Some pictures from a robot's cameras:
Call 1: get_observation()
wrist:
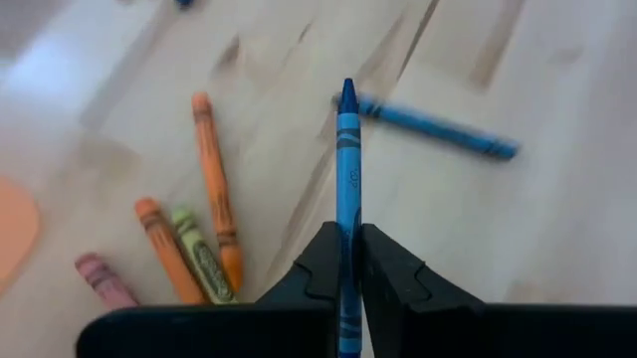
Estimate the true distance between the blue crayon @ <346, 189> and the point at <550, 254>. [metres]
roughly 0.114 m
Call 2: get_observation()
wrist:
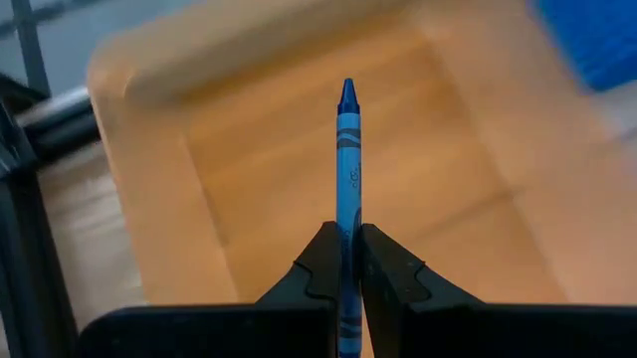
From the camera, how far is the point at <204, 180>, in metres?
roughly 0.192 m
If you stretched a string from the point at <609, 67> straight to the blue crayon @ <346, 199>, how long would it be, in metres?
roughly 0.178 m
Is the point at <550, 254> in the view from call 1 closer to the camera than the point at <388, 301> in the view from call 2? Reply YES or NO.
NO
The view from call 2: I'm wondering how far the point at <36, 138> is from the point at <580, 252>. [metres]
roughly 0.316 m
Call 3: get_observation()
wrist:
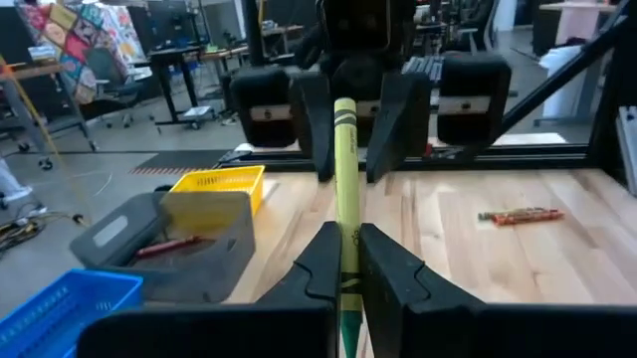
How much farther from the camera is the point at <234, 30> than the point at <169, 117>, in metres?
roughly 0.651 m
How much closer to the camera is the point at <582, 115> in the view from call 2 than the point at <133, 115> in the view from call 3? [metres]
4.683 m
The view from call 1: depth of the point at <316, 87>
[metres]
roughly 0.162 m
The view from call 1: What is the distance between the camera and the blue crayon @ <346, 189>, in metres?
roughly 0.100 m
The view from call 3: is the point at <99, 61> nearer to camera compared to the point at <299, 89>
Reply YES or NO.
NO
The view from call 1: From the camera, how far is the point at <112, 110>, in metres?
roughly 0.156 m
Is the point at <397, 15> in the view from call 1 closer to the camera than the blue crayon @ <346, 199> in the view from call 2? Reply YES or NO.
NO
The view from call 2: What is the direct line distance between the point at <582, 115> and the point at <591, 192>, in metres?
roughly 0.045 m
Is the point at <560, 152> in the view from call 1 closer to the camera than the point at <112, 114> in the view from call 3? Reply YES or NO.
YES
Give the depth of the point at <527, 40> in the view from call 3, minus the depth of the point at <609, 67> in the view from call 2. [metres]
4.644 m
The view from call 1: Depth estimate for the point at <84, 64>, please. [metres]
roughly 0.161 m
